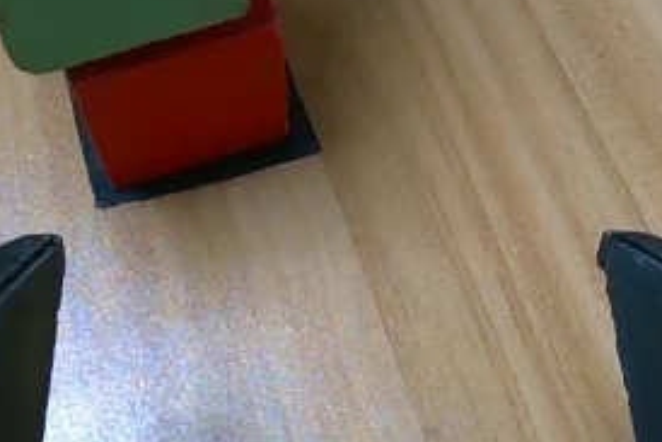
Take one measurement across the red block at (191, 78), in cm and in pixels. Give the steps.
Real span ≈ 4.0 cm
Endpoints: (84, 120), (284, 42)
Apparent span = √((284 - 84)² + (120 - 42)²) = 215 px
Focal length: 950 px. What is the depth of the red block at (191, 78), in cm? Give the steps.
Depth = focal length × real span / apparent span = 950 × 4.0 / 215 = 17.7 cm
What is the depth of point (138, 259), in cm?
19.4
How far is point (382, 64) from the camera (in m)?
0.21
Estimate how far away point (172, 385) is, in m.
0.18
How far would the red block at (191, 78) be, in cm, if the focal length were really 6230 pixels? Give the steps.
Depth = focal length × real span / apparent span = 6230 × 4.0 / 215 = 115.9 cm
